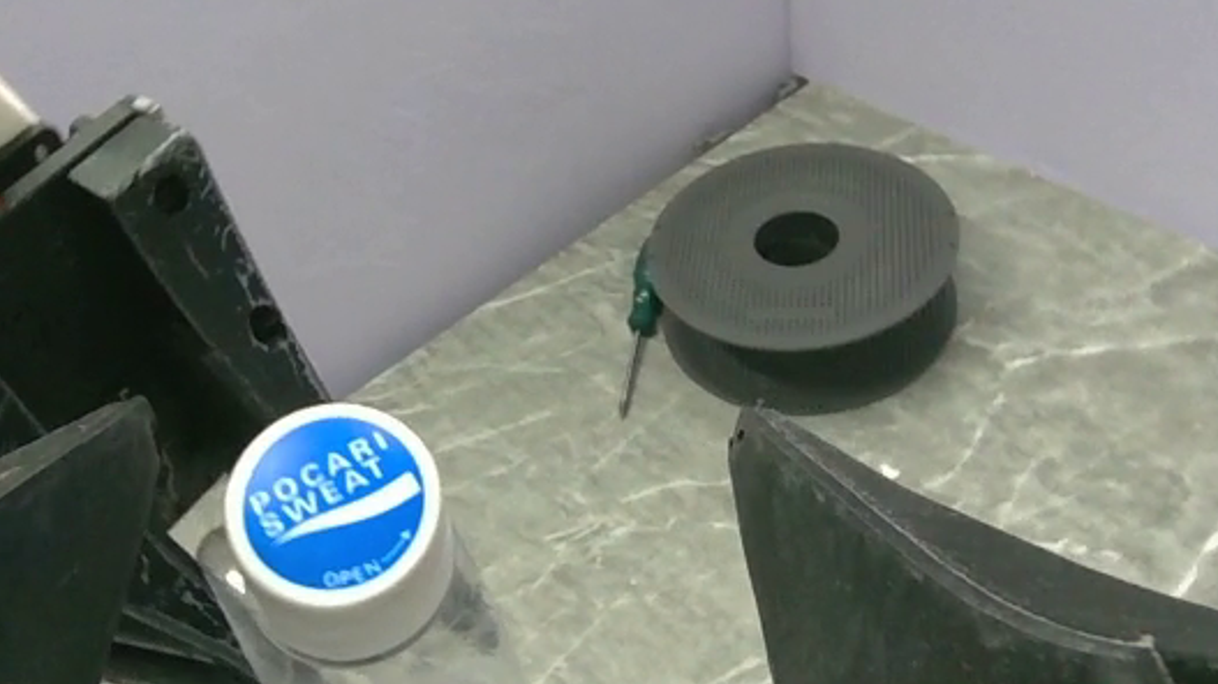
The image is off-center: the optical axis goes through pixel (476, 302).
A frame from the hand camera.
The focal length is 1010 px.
Input: xyz of the black disc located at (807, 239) relative to the camera, in mm, axes x right, y down, z forward.
Output: (226, -43, 682)
